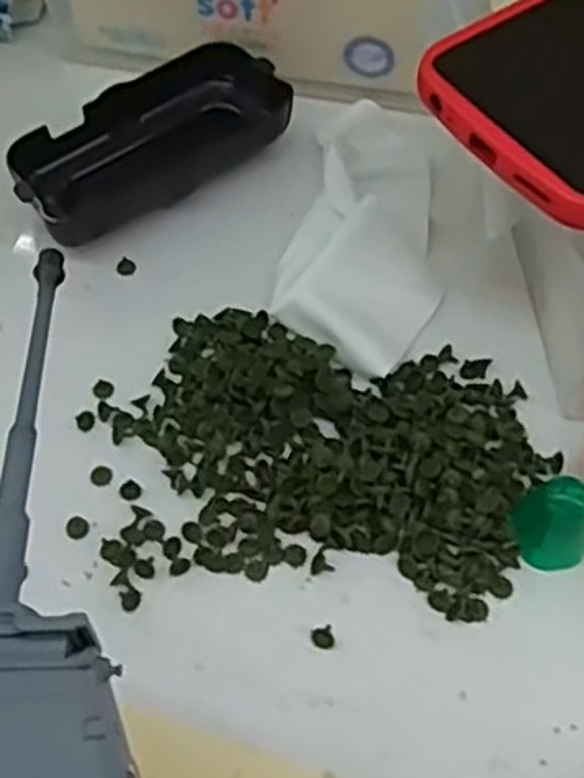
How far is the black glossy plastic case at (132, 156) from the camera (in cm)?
37.2
